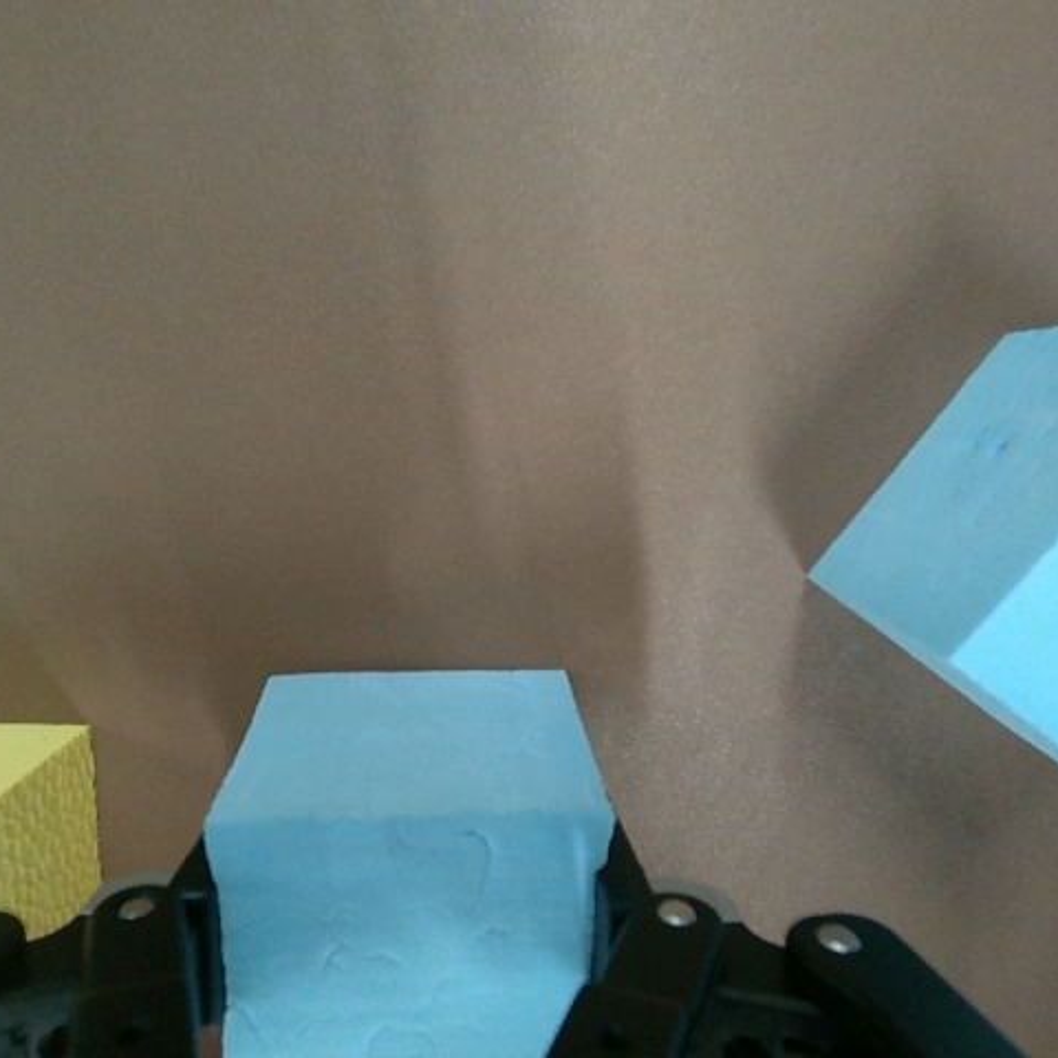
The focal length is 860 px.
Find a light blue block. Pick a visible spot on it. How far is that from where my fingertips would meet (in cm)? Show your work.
Where the fingertips would meet: pixel (420, 861), depth ≈ 16.4 cm
Light blue block: pixel (411, 825), depth ≈ 12.3 cm
Ahead = object depth − fingertip depth = 12.3 − 16.4 = -4.1 cm
Right of the fingertips ≈ 0.1 cm
Down from the fingertips ≈ -2.1 cm
Straight-line distance = √(ahead² + right² + down²) = √((-4.1)² + 0.1² + (-2.1)²) = 4.6 cm
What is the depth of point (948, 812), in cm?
18.0
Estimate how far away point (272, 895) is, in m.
0.125
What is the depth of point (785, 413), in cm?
16.9
